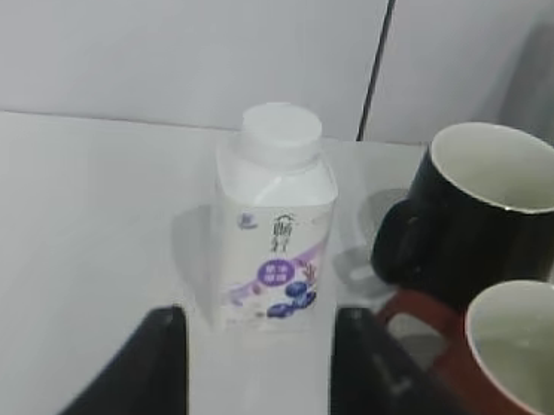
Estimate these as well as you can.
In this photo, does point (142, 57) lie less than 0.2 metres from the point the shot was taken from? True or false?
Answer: false
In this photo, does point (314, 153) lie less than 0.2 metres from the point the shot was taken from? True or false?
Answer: false
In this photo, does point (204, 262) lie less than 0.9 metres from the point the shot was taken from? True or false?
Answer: true
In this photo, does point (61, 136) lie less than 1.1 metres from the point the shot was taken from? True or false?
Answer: true
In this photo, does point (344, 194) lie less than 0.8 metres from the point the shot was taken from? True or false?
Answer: true
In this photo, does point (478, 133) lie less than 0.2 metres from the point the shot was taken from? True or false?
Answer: false
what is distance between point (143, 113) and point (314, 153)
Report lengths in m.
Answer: 0.231
